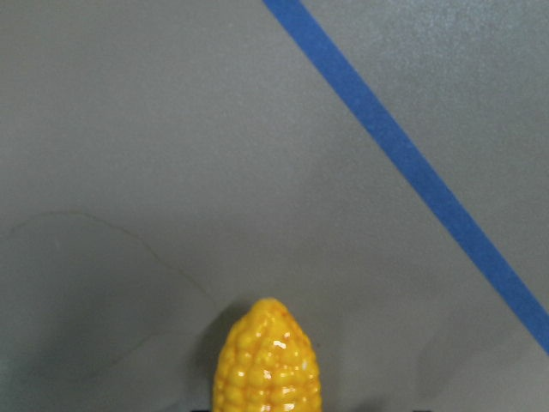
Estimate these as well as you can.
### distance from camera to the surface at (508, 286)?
15.5 cm

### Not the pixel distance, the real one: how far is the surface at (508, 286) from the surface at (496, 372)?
3.7 cm

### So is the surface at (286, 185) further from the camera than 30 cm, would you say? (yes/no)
No

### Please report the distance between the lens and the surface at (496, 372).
16.0 cm

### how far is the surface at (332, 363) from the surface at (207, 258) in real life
6.4 cm

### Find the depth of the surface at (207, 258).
14.7 cm

